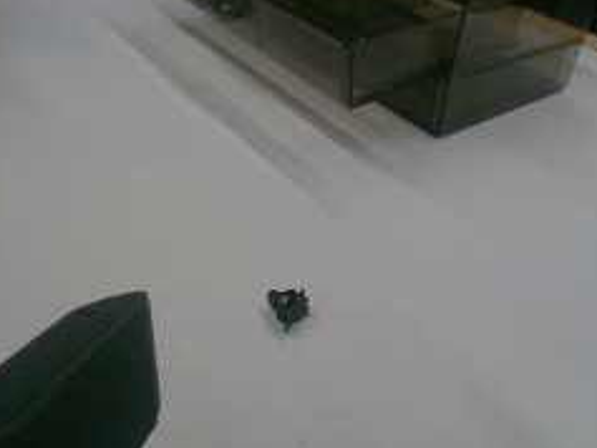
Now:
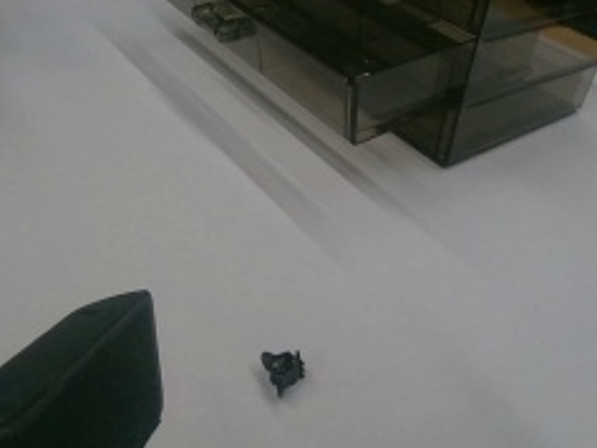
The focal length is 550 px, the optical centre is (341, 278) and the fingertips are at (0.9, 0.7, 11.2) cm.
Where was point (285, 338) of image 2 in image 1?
[289, 280]
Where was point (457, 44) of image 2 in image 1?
[446, 15]
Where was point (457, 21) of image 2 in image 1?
out of view
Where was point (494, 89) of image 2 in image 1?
[483, 60]
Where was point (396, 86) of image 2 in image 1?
[387, 60]
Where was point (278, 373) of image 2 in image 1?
[283, 308]
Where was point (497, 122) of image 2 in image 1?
[486, 95]
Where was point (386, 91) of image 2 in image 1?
[378, 65]
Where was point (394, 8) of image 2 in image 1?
out of view
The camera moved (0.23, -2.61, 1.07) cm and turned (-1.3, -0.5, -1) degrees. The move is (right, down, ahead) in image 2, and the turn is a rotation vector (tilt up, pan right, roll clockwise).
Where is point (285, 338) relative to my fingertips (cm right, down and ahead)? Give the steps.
In image 1: (289, 280)
Lens distortion: small
With the camera's turn undone = (289, 280) rotated by (1.3, 0.5, 1) degrees = (294, 267)
Parallax in y = 267 - 338 = -71 px
Pixels from centre = 267 - 278 = -11 px
Depth = (focal length · move down - pixels from centre · move ahead) / parallax = (550 · (-2.61) - (-11) · 1.07) / (-71) = (-1435.5 - (-11.77)) / (-71) = -1423.73 / (-71) = 20.1 cm
Right of the camera = (x - centre x) · depth / focal length = (285 - 341) · 20.1 / 550 = -2.0 cm
Down from the camera = (y - centre y) · depth / focal length = (338 - 278) · 20.1 / 550 = 2.2 cm
From the fingertips = (right, down, depth) - fingertips = (-2.0, 2.2, 20.1) - (0.9, 0.7, 11.2) = (-2.9, 1.5, 8.9) cm
Would the fingertips close on that exact spot? no
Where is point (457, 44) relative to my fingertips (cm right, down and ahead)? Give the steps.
In image 1: (446, 15)
Lens distortion: small
With the camera's turn undone = (446, 15) rotated by (1.3, 0.5, 1) degrees = (457, 1)
Parallax in y = 1 - 44 = -43 px
Pixels from centre = 1 - 278 = -277 px
Depth = (focal length · move down - pixels from centre · move ahead) / parallax = (550 · (-2.61) - (-277) · 1.07) / (-43) = (-1435.5 - (-296.39)) / (-43) = -1139.11 / (-43) = 26.5 cm
Right of the camera = (x - centre x) · depth / focal length = (457 - 341) · 26.5 / 550 = 5.6 cm
Down from the camera = (y - centre y) · depth / focal length = (44 - 278) · 26.5 / 550 = -11.3 cm
From the fingertips = (right, down, depth) - fingertips = (5.6, -11.3, 26.5) - (0.9, 0.7, 11.2) = (4.7, -12.0, 15.3) cm
Would the fingertips close on that exact spot? no
